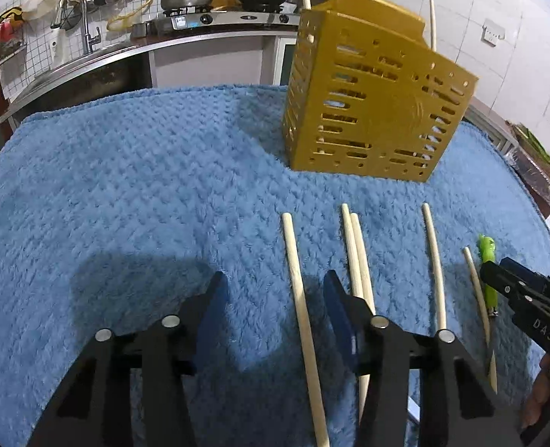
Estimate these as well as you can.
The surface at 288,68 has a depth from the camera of 1040 mm.
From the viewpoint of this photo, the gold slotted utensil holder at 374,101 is 144 mm away.
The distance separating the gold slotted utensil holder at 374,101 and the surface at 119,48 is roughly 1011 mm.
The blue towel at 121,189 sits 158 mm from the camera.
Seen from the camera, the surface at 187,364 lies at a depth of 62 mm.
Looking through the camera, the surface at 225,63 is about 867 mm away.
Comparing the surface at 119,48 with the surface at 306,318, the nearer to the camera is the surface at 306,318.
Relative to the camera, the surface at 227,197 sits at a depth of 165 mm.
